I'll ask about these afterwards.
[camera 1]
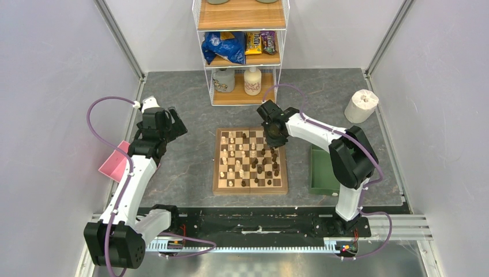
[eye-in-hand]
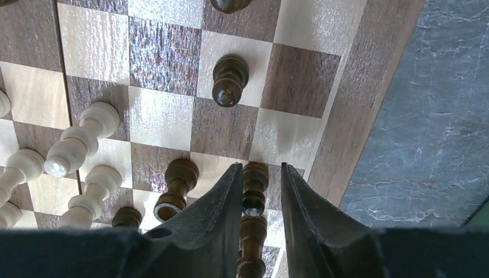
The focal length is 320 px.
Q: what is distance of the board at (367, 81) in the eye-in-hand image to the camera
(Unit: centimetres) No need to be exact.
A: ~14 cm.
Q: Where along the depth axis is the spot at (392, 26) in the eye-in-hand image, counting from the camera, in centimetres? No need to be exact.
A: ~12 cm.
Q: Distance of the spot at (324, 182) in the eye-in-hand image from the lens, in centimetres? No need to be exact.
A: ~17 cm.
